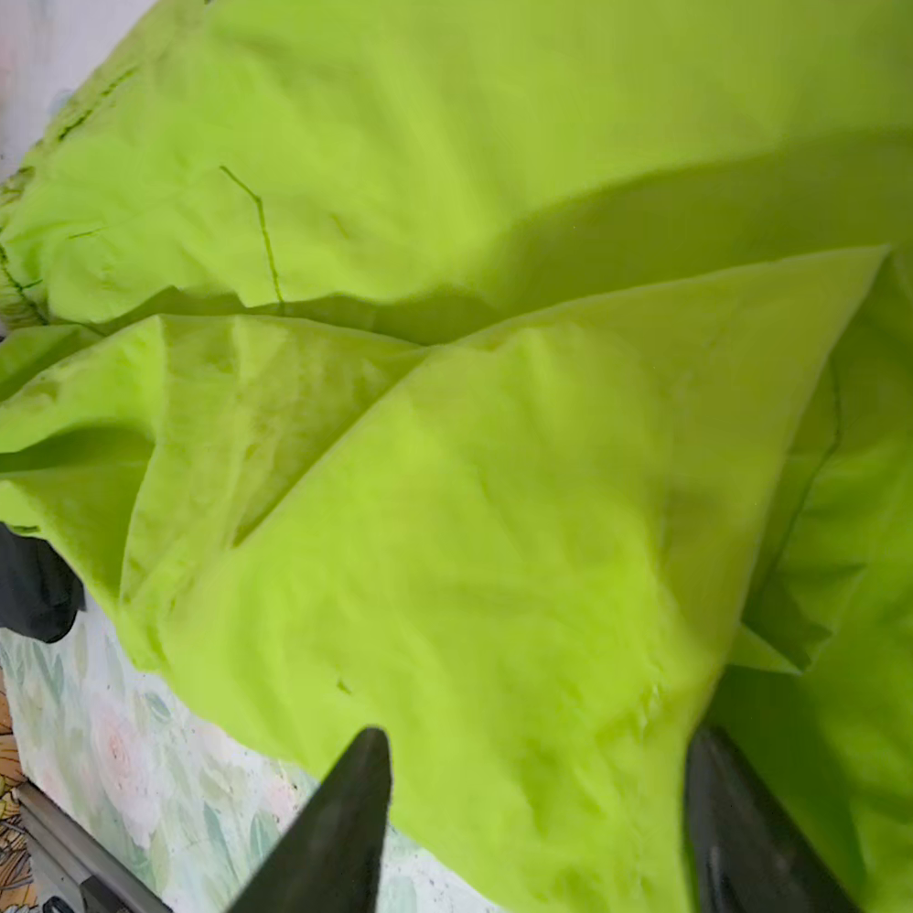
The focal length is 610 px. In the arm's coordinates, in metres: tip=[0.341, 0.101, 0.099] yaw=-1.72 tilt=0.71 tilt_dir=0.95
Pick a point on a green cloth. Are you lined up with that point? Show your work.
Green cloth: pixel (533, 407)
Where the gripper would land if lowered vertically: (727, 569)
Gap right in the image ≈ -0.026 m
Gap up in the image ≈ 0.044 m
Image right, in the arm's axes = (cos(yaw), sin(yaw)) = (cos(-1.72), sin(-1.72)) = (-0.149, -0.989)
Image up, in the arm's axes = (-sin(yaw), cos(yaw)) = (0.989, -0.149)
Move = gap right × image right + gap up × image up = -0.026 × (-0.149, -0.989) + 0.044 × (0.989, -0.149) = (0.047, 0.019) m
Target = tip + move = (0.341, 0.101) + (0.047, 0.019) = (0.388, 0.120) m
Distance to move = √(0.047² + 0.019²) = 0.051 m
Lined up (within 0.02 m)? 0.051 ≥ 0.02, so no
